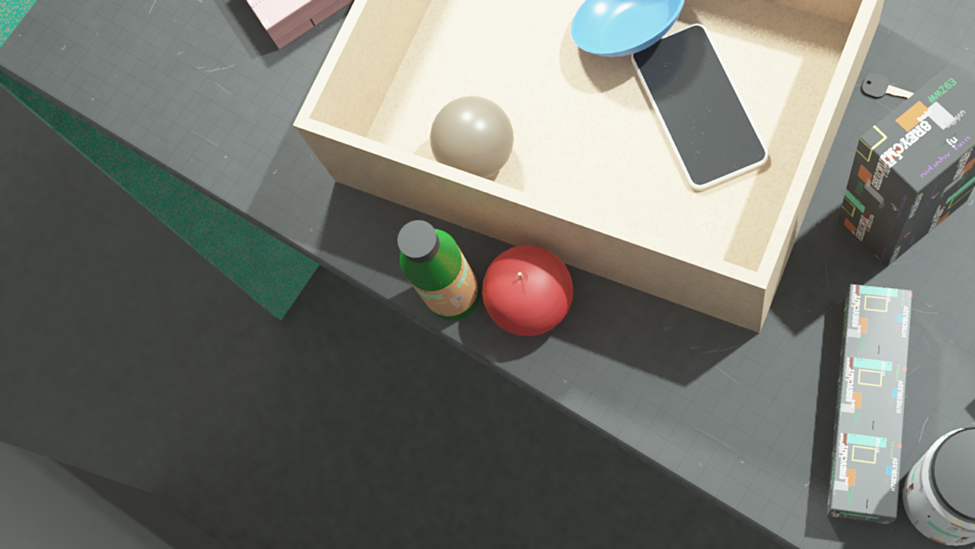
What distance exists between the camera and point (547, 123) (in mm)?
1102

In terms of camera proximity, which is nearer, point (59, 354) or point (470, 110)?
point (470, 110)

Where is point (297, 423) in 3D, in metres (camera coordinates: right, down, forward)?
(-0.309, 0.242, 2.012)

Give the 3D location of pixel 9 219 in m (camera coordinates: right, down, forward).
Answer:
(-0.859, -0.099, 2.226)

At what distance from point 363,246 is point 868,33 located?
462mm

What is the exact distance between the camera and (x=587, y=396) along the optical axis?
1022mm

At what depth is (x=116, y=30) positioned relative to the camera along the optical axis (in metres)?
1.217

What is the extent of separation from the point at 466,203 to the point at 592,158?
0.136m

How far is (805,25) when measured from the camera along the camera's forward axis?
1089mm

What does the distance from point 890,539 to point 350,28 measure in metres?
0.592

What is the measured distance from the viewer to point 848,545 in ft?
3.118

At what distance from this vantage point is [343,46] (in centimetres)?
102.7

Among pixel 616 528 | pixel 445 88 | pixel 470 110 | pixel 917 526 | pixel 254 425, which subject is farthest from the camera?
pixel 254 425

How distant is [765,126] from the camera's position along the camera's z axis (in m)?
1.066

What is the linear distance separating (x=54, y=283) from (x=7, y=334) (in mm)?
117

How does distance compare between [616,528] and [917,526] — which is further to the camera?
[616,528]

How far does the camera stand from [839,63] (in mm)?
946
